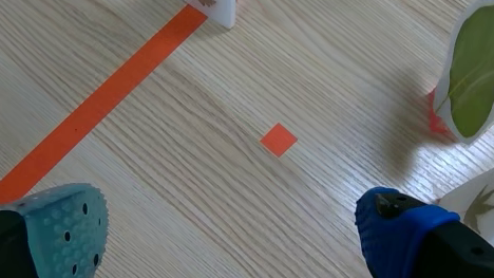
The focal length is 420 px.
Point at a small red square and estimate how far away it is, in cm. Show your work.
Position in the image: (279, 140)
Endpoints: (269, 130), (288, 149)
Span in pixels = √((288 - 269)² + (149 - 130)²) = 27 px
Real span ≈ 2.0 cm
Depth = focal length × real span / span in pixels = 420 × 2.0 / 27 = 31.1 cm
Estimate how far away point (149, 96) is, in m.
0.310
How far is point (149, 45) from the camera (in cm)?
31.9
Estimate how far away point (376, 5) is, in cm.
34.2
